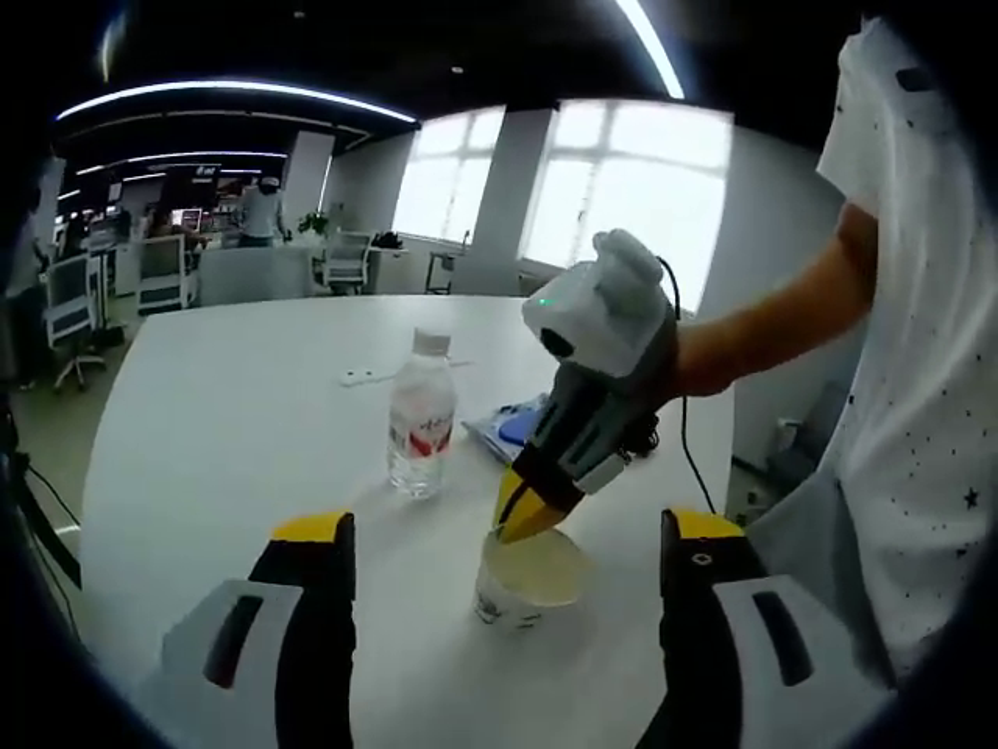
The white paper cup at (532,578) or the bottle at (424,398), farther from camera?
The bottle, by depth.
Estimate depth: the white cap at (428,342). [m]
The depth is 0.262 metres.
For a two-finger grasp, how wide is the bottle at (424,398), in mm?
Best guess: 58 millimetres.
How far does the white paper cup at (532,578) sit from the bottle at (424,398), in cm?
They're about 16.6 centimetres apart.
